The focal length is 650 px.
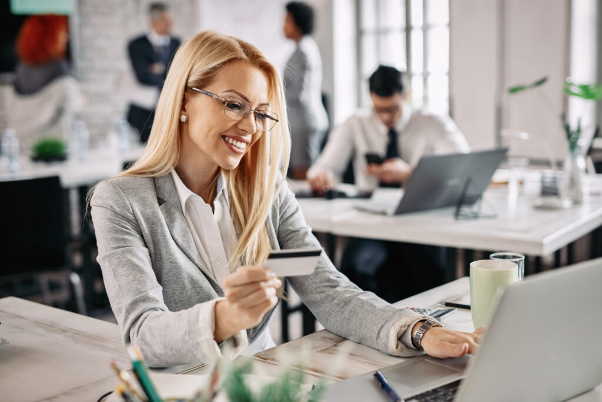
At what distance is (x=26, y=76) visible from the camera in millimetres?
4969

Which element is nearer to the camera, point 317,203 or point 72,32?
point 317,203

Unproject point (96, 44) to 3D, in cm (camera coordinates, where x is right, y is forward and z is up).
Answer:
(-165, 522, 126)

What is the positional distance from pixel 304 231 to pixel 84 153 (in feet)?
11.0

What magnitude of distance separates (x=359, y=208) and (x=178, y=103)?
1312 mm

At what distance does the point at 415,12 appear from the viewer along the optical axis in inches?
212

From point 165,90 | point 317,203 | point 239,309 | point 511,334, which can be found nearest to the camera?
point 511,334

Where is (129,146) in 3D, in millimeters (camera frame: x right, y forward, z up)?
(-1394, 5270, 438)

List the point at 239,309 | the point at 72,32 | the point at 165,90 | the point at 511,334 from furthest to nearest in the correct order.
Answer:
the point at 72,32, the point at 165,90, the point at 239,309, the point at 511,334

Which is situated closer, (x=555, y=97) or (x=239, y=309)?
(x=239, y=309)

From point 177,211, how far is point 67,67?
166 inches

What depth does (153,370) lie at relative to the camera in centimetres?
108

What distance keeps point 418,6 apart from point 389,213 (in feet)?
11.3

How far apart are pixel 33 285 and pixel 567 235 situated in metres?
3.41

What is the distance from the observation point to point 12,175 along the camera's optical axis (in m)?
3.63

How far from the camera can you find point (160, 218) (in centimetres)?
128

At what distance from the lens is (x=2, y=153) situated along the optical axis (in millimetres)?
4258

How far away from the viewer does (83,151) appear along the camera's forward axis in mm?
4348

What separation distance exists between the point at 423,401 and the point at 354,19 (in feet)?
17.5

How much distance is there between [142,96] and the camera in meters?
5.41

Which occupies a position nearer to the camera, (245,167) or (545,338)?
(545,338)

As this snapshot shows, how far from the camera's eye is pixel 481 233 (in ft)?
6.79

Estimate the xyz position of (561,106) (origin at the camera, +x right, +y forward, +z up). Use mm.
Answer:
(1724, 4297, 626)
